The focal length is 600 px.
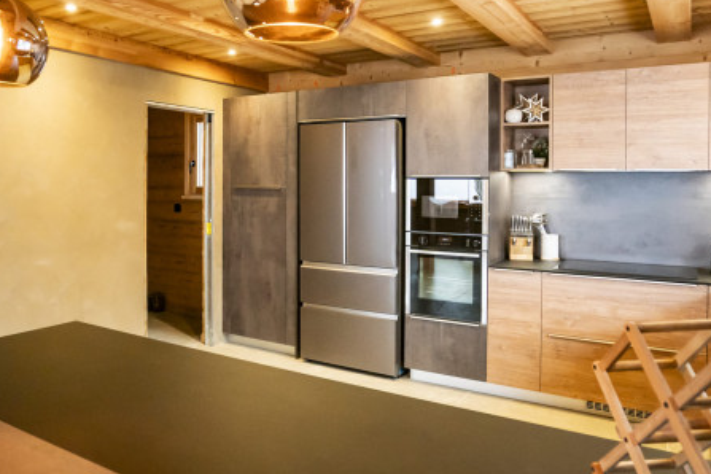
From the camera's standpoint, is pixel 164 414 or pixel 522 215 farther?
pixel 522 215

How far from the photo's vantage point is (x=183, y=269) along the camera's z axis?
6.44 meters

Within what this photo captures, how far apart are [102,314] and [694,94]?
13.9 feet

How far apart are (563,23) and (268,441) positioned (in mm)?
3680

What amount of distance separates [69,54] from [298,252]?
226cm

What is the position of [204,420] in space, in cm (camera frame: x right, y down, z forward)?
(-33, 39, 131)

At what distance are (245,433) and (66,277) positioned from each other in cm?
336

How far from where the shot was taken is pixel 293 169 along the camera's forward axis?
15.8ft

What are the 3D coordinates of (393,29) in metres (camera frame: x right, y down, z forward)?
(0.26, -1.48, 4.15)

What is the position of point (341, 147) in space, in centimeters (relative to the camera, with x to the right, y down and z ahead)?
(-12, -70, 453)

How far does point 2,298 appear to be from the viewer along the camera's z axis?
368cm

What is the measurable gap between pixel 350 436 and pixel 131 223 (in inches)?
149

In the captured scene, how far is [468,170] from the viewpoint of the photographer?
4116mm

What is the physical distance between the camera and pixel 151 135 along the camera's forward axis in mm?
6495

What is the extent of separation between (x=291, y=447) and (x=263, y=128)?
405 centimetres

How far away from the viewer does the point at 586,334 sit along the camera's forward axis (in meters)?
3.84

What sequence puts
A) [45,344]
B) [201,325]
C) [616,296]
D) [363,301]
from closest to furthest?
1. [45,344]
2. [616,296]
3. [363,301]
4. [201,325]

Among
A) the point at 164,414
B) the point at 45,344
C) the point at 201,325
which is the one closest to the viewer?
the point at 164,414

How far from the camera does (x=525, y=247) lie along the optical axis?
14.4 feet

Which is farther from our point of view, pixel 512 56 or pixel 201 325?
pixel 201 325

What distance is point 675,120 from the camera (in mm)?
3788

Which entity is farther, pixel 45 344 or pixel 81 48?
pixel 81 48

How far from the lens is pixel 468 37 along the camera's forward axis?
175 inches
